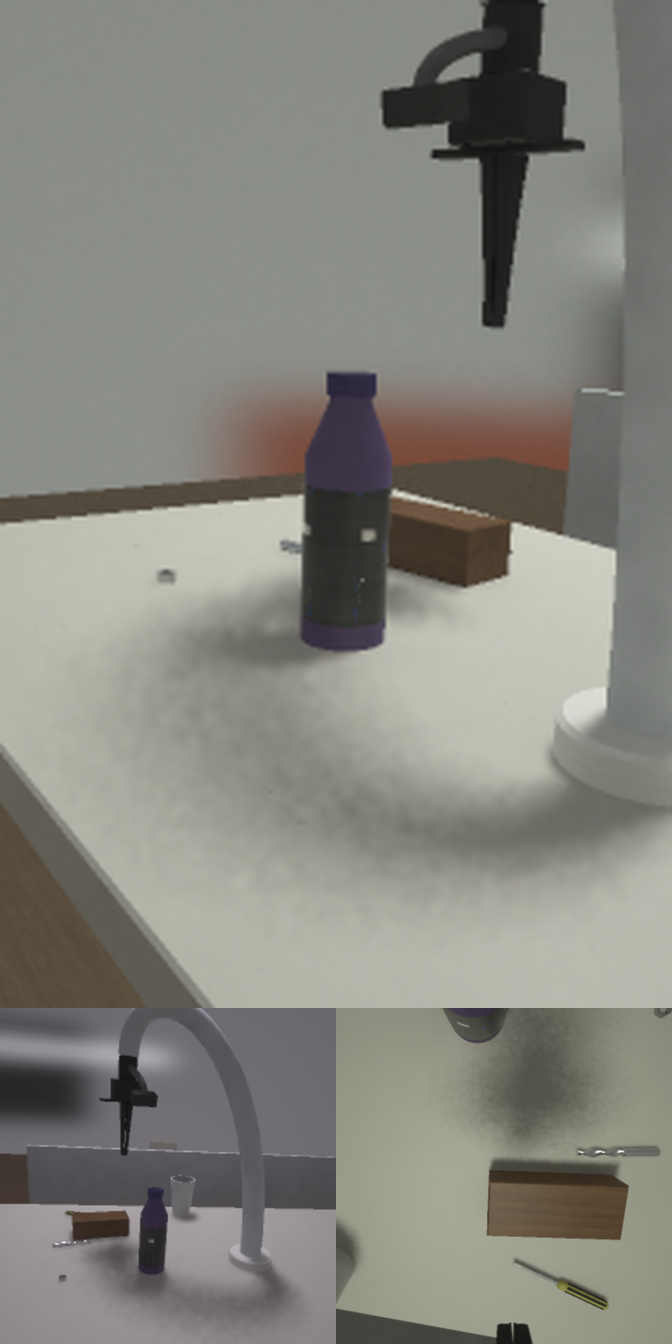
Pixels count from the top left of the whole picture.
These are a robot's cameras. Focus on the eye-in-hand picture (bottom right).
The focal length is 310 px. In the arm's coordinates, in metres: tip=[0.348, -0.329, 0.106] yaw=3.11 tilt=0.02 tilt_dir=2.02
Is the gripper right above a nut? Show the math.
Nut: at (661, 1014)
Spot straight below the gripper: (500, 1214)
Gap right in the picture ~ 0.145 m
Gap up in the picture ~ 0.181 m
Picture right, in the arm's axes = (cos(yaw), sin(yaw)) = (cos(3.11), sin(3.11)) = (-1.000, 0.032)
Picture up, in the arm's axes = (-sin(yaw), cos(yaw)) = (-0.032, -1.000)
Move = gap right * picture right + gap up * picture up = 0.145 * (-1.000, 0.032) + 0.181 * (-0.032, -1.000) = (-0.151, -0.176) m
Target = tip + move = (0.348, -0.329) + (-0.151, -0.176) = (0.197, -0.505) m
Length of the move = sqrt((-0.151)**2 + (-0.176)**2) = 0.232 m
Lined up (within 0.02 m)? 0.232 >= 0.02, so no
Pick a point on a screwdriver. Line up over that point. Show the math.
Screwdriver: at (571, 1289)
Spot straight below the gripper: (500, 1214)
Gap right in the picture ~ 0.082 m
Gap up in the picture ~ -0.103 m
Picture right, in the arm's axes = (cos(yaw), sin(yaw)) = (cos(3.11), sin(3.11)) = (-1.000, 0.032)
Picture up, in the arm's axes = (-sin(yaw), cos(yaw)) = (-0.032, -1.000)
Move = gap right * picture right + gap up * picture up = 0.082 * (-1.000, 0.032) + (-0.103) * (-0.032, -1.000) = (-0.079, 0.106) m
Target = tip + move = (0.348, -0.329) + (-0.079, 0.106) = (0.269, -0.223) m
Length of the move = sqrt((-0.079)**2 + 0.106**2) = 0.132 m
Lined up to begin with (within 0.02 m)? 0.132 >= 0.02, so no
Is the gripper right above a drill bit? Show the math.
Drill bit: at (621, 1152)
Spot straight below the gripper: (500, 1214)
Gap right in the picture ~ 0.123 m
Gap up in the picture ~ 0.052 m
Picture right, in the arm's axes = (cos(yaw), sin(yaw)) = (cos(3.11), sin(3.11)) = (-1.000, 0.032)
Picture up, in the arm's axes = (-sin(yaw), cos(yaw)) = (-0.032, -1.000)
Move = gap right * picture right + gap up * picture up = 0.123 * (-1.000, 0.032) + 0.052 * (-0.032, -1.000) = (-0.125, -0.048) m
Target = tip + move = (0.348, -0.329) + (-0.125, -0.048) = (0.223, -0.377) m
Length of the move = sqrt((-0.125)**2 + (-0.048)**2) = 0.134 m
Lined up (within 0.02 m)? 0.134 >= 0.02, so no
